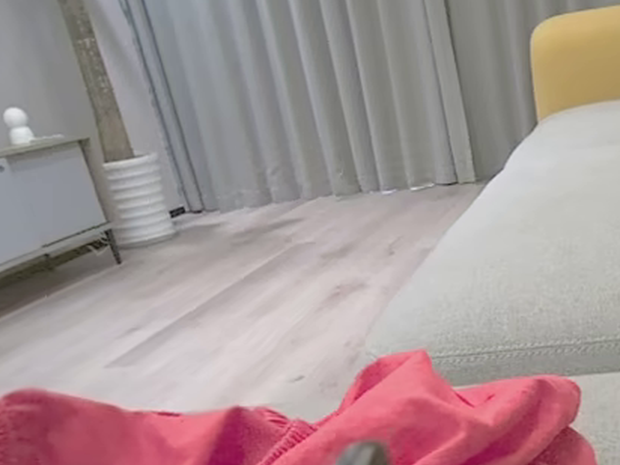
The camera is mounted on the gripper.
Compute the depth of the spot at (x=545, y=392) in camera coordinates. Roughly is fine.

28 cm

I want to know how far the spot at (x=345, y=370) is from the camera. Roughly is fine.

161 cm

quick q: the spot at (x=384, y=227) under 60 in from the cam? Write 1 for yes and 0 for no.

0

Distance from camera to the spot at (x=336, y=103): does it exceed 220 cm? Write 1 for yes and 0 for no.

1

